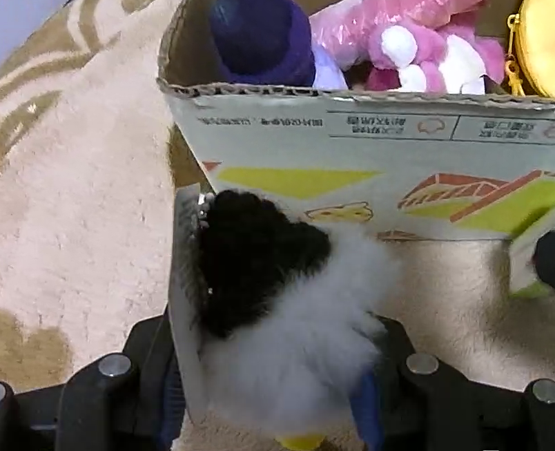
Of the two, the beige patterned carpet @ (11, 248) and the spot at (393, 111), which one is farther back? Tell me briefly. It's the beige patterned carpet @ (11, 248).
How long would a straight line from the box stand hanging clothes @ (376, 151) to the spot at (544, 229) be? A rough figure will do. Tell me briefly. I can't see the box stand hanging clothes here.
At what distance from the camera does the spot at (284, 282) appear? A rough figure will do. Tell me briefly. Close to 9 cm.
depth of the dark purple plush
A rough figure will do. Tell me briefly. Depth: 12 cm.
Can you see a cardboard box? Return a boolean. true
What's the distance from my viewpoint to the spot at (380, 190)? A rough figure will do. Tell me briefly. Close to 15 cm.
